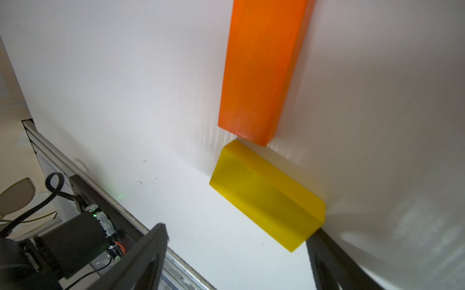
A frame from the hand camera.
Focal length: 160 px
Input: how far till the fingertips are even with the long orange block located at (259, 70)
Measure in centimetres. Return JSON.
Output: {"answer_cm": 1.2}
Input: sideways + vertical offset from gripper axis to the short yellow block located at (267, 193)
Measure in centimetres. Return JSON. Use signs: + is right and up.
Output: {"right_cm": 1.7, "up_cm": 3.0}
Input: L/R offset to the long orange block located at (259, 70) from the tips? Measure in centimetres. Return JSON. Positive means right.
Output: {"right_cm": 1.0}
Input: What's the camera's distance to the short yellow block located at (267, 193)? Measure in centimetres. Return JSON.
Output: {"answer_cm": 8.3}
